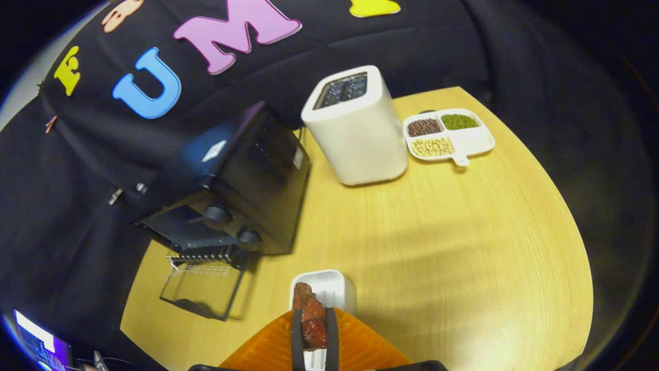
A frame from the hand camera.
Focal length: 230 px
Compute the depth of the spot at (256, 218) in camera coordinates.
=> 29 centimeters
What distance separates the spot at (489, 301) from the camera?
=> 18 centimeters
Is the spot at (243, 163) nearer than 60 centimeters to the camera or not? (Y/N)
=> Y
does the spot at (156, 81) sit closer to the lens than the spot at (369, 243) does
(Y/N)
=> N
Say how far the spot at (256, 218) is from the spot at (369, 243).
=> 16 centimeters
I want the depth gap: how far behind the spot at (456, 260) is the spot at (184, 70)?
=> 36 centimeters
